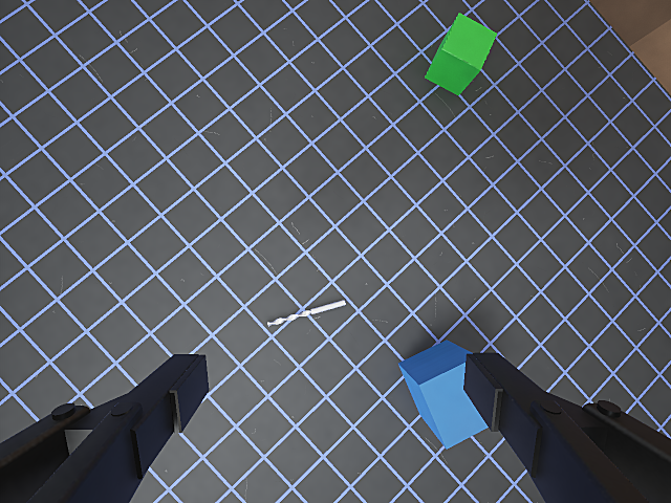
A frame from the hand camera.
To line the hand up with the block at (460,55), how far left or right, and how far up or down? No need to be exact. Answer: 9 cm to the right and 16 cm up in the gripper's own frame.
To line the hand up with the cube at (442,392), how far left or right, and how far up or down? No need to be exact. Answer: 6 cm to the right and 5 cm down in the gripper's own frame.
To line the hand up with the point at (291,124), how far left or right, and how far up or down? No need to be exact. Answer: 3 cm to the left and 12 cm up in the gripper's own frame.
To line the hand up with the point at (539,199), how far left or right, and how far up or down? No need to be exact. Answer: 16 cm to the right and 6 cm up in the gripper's own frame.
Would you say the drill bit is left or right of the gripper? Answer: It's left for the drill bit.
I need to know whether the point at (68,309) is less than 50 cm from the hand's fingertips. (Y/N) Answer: Y
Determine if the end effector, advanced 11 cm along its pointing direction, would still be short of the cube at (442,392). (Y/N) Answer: N
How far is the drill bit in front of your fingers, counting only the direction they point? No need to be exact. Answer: Roughly 10 cm ahead of the tips.
